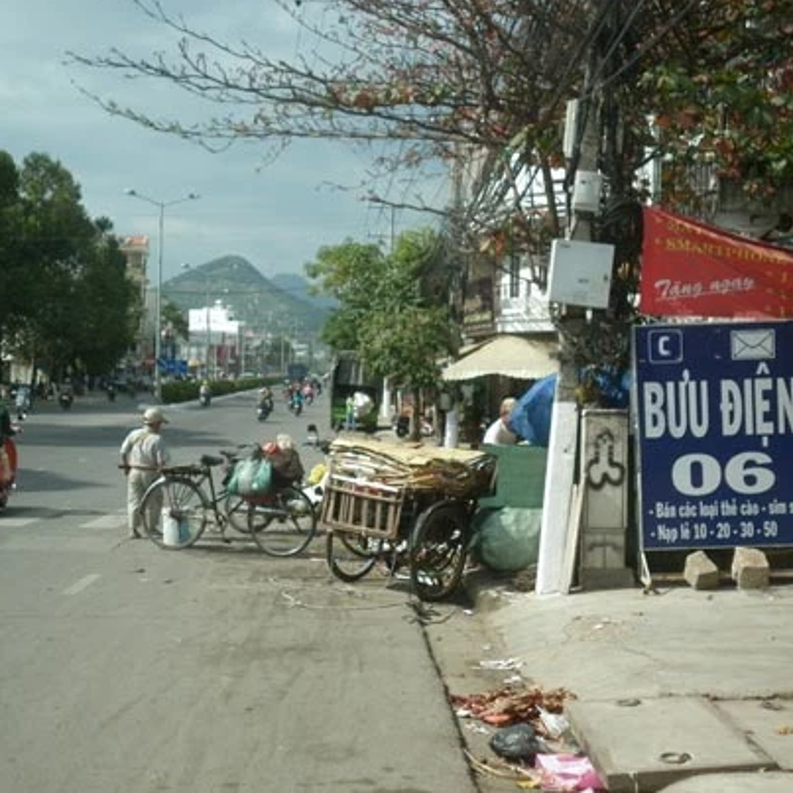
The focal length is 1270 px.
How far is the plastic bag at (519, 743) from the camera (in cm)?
645.3
